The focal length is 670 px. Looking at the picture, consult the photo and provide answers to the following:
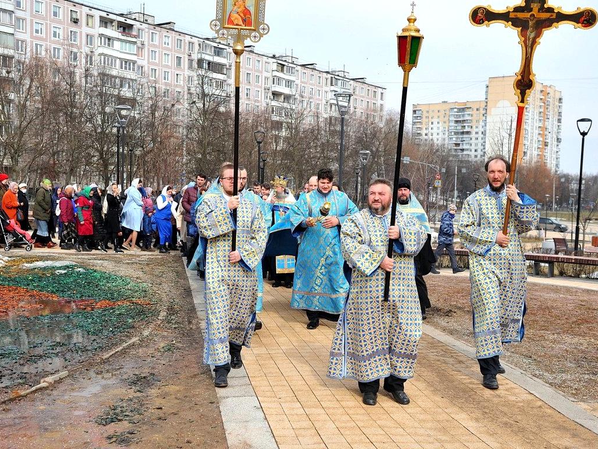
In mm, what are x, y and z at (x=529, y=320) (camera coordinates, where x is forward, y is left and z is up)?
(9951, -3432, -1428)

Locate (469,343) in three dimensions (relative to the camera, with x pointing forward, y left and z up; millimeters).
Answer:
(8377, -2139, -1489)

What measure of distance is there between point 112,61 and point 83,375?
56.2 meters

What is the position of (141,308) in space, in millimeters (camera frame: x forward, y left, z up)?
(9974, 2365, -1268)

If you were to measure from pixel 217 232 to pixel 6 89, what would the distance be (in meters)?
39.6

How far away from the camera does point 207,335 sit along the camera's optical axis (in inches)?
236

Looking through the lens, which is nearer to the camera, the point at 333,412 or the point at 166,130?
the point at 333,412

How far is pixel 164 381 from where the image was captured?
6.25 meters

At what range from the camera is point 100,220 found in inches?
676

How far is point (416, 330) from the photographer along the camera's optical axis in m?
5.62

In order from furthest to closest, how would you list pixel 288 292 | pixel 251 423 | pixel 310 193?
pixel 288 292
pixel 310 193
pixel 251 423

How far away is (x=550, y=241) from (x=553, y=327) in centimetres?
1984

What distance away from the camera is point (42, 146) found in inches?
1617

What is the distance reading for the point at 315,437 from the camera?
4.75 meters

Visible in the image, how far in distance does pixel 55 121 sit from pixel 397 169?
40.6 m

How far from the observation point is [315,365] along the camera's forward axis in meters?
6.76

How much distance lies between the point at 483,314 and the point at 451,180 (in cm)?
7381

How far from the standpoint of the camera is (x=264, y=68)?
7864 cm

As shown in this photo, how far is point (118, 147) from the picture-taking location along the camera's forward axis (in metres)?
26.3

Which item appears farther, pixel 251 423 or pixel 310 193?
pixel 310 193

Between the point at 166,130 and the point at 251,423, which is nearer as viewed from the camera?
the point at 251,423

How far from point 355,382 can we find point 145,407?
196cm

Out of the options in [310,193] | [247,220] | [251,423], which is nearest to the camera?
[251,423]
